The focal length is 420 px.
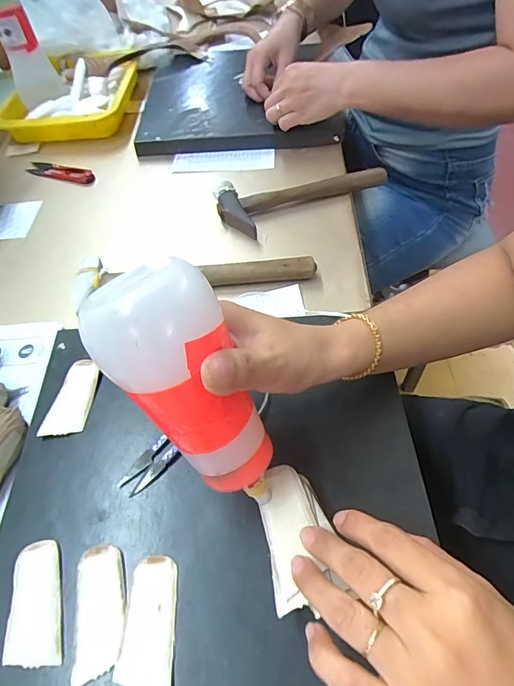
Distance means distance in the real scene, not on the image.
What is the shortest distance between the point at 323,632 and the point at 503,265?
0.284 m

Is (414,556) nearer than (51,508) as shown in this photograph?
Yes

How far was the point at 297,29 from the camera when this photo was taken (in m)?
0.626

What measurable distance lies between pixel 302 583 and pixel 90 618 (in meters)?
0.141

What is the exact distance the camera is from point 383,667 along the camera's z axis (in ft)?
0.613

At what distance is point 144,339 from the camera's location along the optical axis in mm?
195

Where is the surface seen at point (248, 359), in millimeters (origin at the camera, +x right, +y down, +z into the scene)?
(-4, 8, 210)

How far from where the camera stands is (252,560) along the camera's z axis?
0.925ft

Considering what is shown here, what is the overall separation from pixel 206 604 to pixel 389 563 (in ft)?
0.408

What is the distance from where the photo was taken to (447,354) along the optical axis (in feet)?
1.126

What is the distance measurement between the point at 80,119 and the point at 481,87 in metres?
0.523

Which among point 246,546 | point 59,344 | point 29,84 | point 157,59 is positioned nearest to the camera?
point 246,546

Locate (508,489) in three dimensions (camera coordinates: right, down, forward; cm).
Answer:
(21.0, 12.2, 35.4)

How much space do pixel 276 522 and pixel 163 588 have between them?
8.5 centimetres

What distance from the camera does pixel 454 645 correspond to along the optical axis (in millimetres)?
177

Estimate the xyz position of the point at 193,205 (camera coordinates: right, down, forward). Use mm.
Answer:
(-86, -185, 571)

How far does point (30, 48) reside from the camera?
622 millimetres

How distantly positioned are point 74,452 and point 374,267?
507 millimetres

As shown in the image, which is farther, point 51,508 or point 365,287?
point 365,287

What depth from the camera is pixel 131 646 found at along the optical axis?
252 millimetres

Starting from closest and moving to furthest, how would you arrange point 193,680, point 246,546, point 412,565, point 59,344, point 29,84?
1. point 412,565
2. point 193,680
3. point 246,546
4. point 59,344
5. point 29,84

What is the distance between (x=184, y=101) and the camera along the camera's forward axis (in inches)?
25.64

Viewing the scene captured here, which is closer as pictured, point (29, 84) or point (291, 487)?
point (291, 487)
